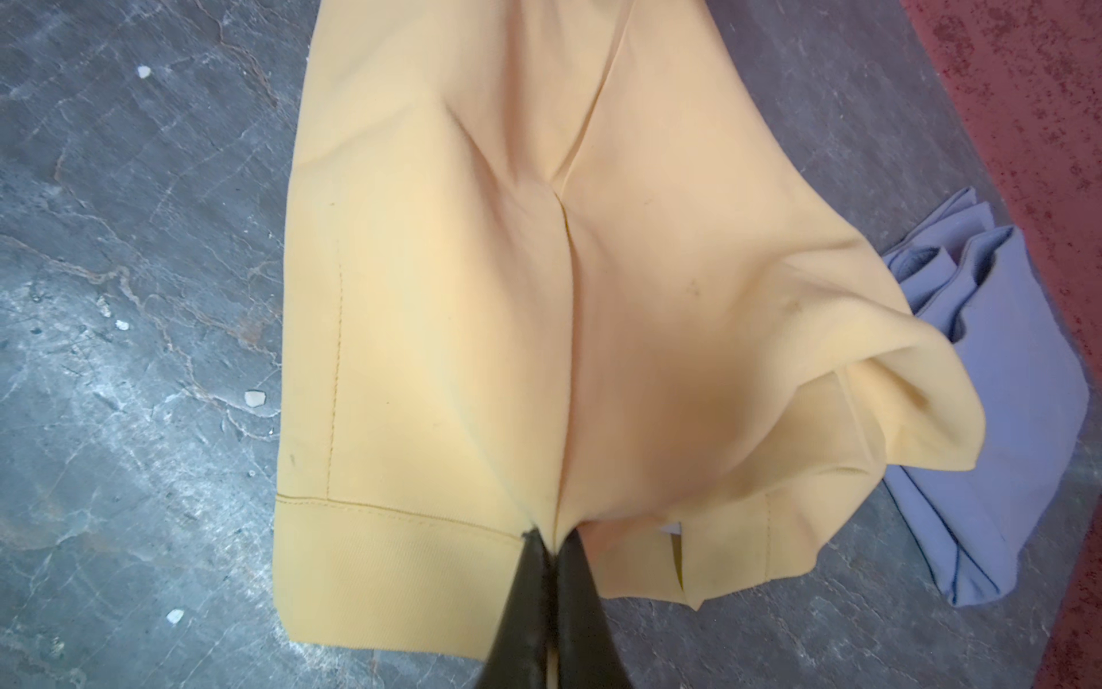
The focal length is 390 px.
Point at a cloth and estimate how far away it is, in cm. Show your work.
Position in the image: (947, 290)
Endpoints: (986, 203), (986, 602)
Span in the image = 602 - 203 = 399 px
Real span ≈ 28.4 cm
Distance = focal length · real span / span in the image = 390 · 28.4 / 399 = 27.8 cm
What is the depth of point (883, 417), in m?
0.175
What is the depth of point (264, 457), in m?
0.156
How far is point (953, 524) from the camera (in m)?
0.248
